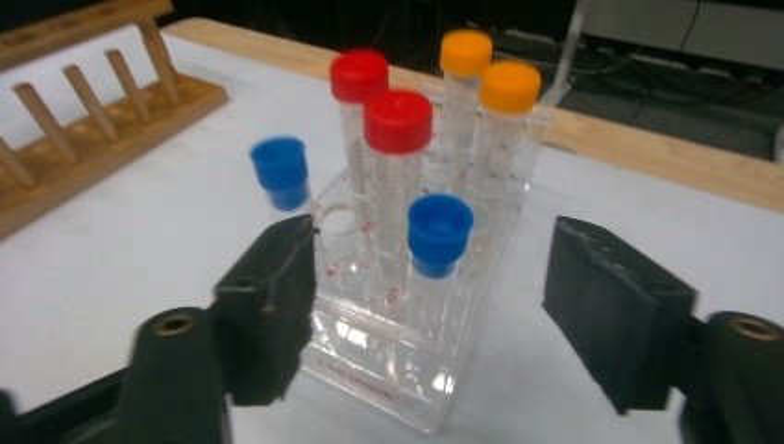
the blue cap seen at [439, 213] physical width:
1.4 cm
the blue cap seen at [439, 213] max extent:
2.2 cm
